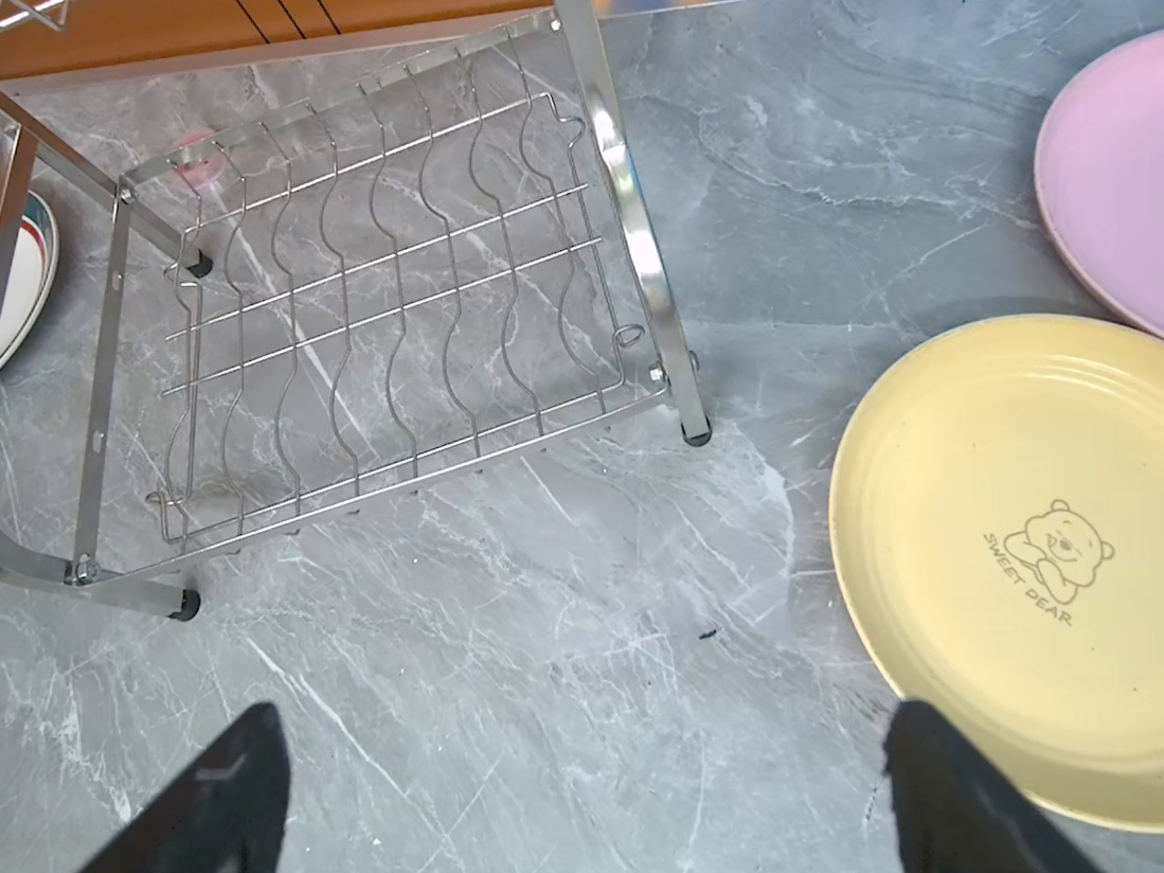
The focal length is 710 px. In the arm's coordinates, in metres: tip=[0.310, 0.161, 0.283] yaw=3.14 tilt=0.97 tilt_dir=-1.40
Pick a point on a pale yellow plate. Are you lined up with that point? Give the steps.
Pale yellow plate: pixel (1100, 572)
Spot straight below the gripper: (723, 727)
Offset right in the picture ~ 0.171 m
Offset up in the picture ~ 0.056 m
Picture right, in the arm's axes = (cos(yaw), sin(yaw)) = (cos(3.14), sin(3.14)) = (-1.000, 0.002)
Picture up, in the arm's axes = (-sin(yaw), cos(yaw)) = (-0.002, -1.000)
Move = offset right * picture right + offset up * picture up = 0.171 * (-1.000, 0.002) + 0.056 * (-0.002, -1.000) = (-0.171, -0.056) m
New position = tip + move = (0.310, 0.161) + (-0.171, -0.056) = (0.139, 0.105) m
Distance to move = sqrt((-0.171)**2 + (-0.056)**2) = 0.180 m
Lined up (within 0.02 m)? 0.180 >= 0.02, so no
